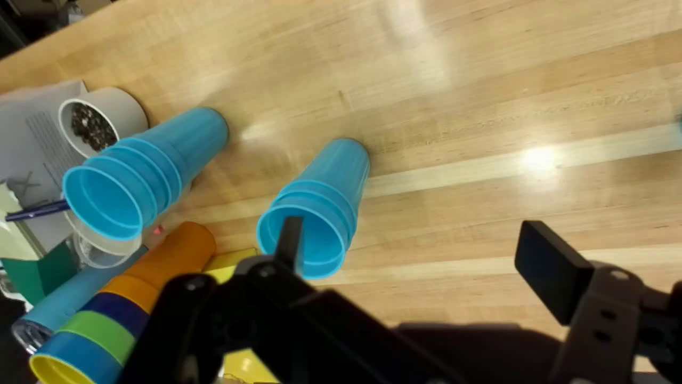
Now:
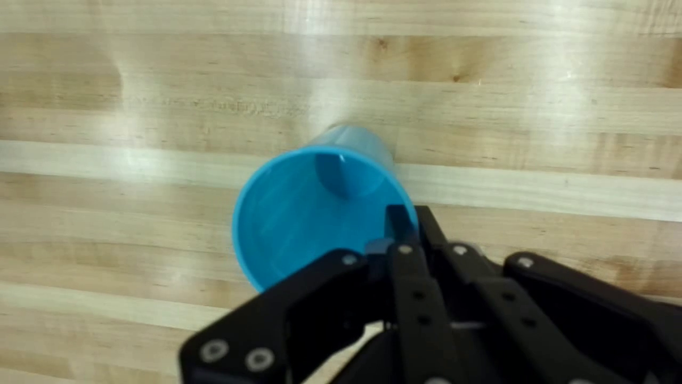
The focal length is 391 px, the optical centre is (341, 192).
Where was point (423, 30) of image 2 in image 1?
out of view
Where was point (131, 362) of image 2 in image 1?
[500, 302]
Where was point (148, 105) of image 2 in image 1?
[521, 120]
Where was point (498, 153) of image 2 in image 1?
out of view
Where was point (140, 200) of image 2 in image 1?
[511, 188]
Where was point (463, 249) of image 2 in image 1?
on the gripper
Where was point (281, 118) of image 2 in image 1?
[647, 100]
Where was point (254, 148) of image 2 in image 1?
[619, 128]
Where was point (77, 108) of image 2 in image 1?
[459, 137]
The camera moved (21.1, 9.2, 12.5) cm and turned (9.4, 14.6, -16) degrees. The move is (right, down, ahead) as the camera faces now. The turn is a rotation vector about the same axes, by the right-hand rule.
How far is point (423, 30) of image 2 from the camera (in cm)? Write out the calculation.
Match in image 1: out of view, so can't triangulate
Depth ~ 23.1 cm
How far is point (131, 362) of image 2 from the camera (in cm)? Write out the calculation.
Match in image 1: (500, 302)
Lens distortion: small
With the camera's turn undone = (500, 302) rotated by (-9.4, -14.6, 16) degrees = (356, 393)
Disparity in x = 356 - 131 = 225 px
Pixels from centre = 356 - 341 = 15 px
Depth = (focal length * move right - pixels from centre * move ahead) / disparity = (391 * 21.1 - 15 * 12.5) / 225 = (8250.1 - 187.5) / 225 = 8062.6 / 225 = 35.8 cm
